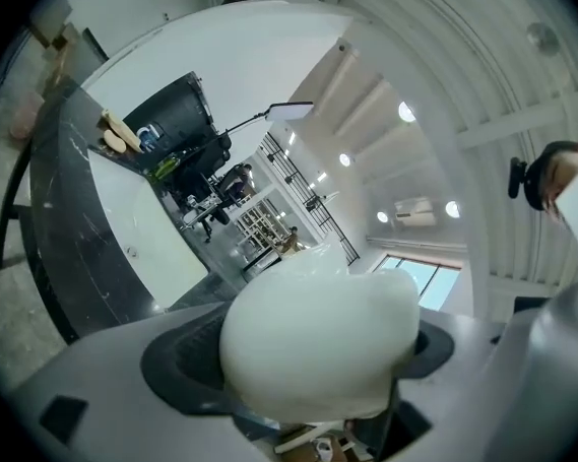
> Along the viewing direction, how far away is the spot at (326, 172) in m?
6.68 m.
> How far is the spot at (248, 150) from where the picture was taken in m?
3.96 m.
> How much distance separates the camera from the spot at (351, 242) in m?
7.12 m.
